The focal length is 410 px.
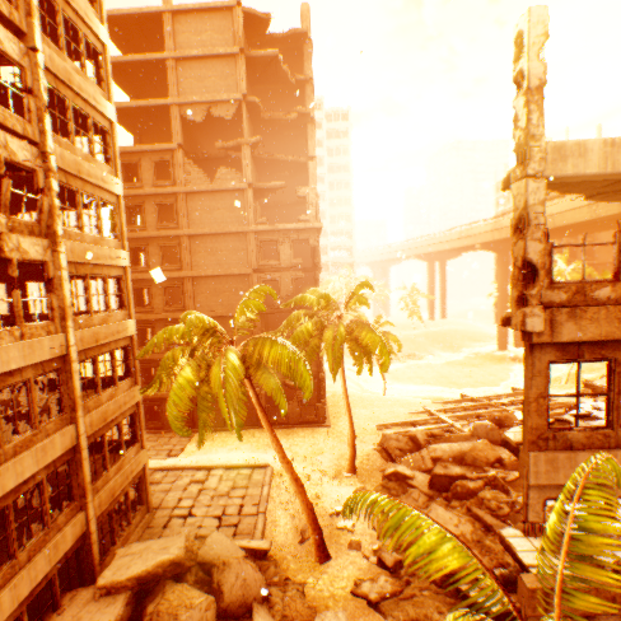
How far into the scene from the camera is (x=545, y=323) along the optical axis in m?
8.34

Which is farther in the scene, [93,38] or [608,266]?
[608,266]

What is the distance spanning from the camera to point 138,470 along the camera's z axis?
1730 cm

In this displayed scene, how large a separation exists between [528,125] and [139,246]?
28.6 meters

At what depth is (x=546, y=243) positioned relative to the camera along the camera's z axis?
836 cm

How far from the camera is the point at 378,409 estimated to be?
1415 inches

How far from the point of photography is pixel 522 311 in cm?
832

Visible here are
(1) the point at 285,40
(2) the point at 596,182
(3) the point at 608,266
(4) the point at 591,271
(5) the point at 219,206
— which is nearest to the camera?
(2) the point at 596,182

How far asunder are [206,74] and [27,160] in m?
22.6

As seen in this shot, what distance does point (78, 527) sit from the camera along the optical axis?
12.6 metres

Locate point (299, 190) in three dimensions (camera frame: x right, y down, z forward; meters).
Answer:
(-0.89, -8.85, 30.74)

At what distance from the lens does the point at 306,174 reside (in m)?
39.2

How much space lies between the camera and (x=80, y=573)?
43.6 feet

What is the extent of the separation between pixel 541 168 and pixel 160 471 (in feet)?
77.5

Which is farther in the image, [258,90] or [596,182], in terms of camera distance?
[258,90]

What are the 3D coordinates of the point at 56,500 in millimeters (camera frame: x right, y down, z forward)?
(-9099, 6816, 13847)

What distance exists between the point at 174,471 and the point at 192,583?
11.9 m

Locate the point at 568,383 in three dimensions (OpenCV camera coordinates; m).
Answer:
(29.74, 8.61, 48.16)

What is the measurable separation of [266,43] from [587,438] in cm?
3655

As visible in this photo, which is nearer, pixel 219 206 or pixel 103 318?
pixel 103 318

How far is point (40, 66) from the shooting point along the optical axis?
40.5ft

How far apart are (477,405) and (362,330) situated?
677 inches

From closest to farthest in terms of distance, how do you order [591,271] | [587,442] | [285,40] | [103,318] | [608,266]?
[587,442] → [103,318] → [285,40] → [591,271] → [608,266]
